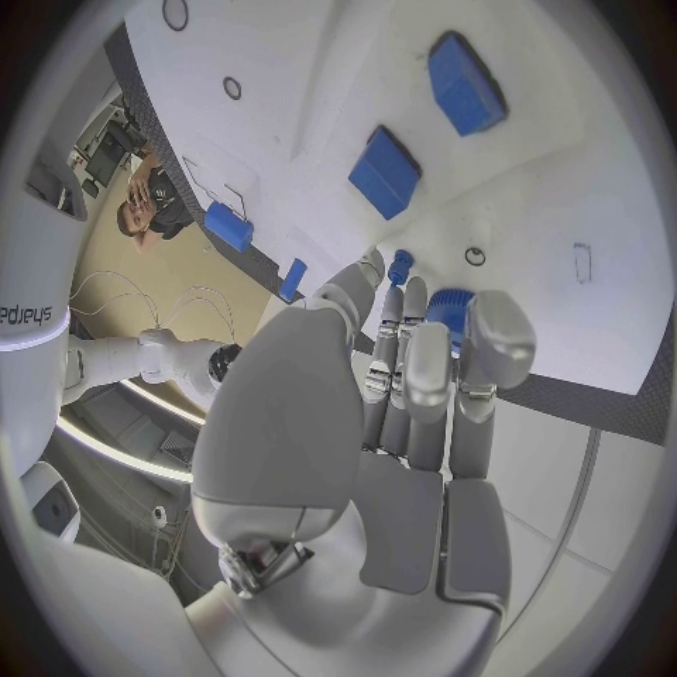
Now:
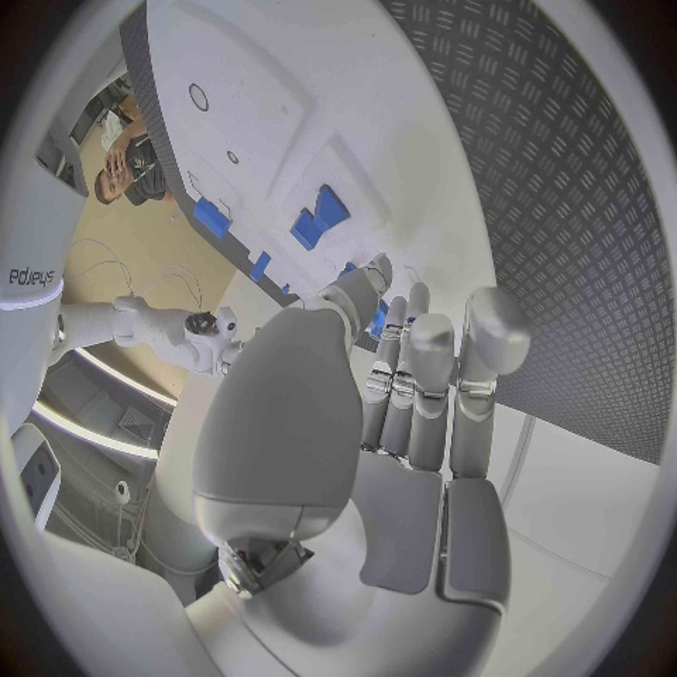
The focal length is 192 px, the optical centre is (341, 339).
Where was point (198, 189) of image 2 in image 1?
[203, 186]
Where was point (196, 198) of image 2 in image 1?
[206, 204]
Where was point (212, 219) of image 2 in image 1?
[227, 227]
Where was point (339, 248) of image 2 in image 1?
[435, 230]
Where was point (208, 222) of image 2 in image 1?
[221, 231]
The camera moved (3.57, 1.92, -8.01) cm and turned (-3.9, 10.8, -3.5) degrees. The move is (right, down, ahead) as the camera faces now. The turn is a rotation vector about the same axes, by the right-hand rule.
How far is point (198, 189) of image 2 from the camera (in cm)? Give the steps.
Match in image 1: (203, 186)
Lens distortion: too large to triangulate
Depth by eye ≈ 17.1 cm
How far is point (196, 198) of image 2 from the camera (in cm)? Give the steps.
Match in image 1: (206, 204)
Lens distortion: too large to triangulate
Depth by eye ≈ 25.1 cm
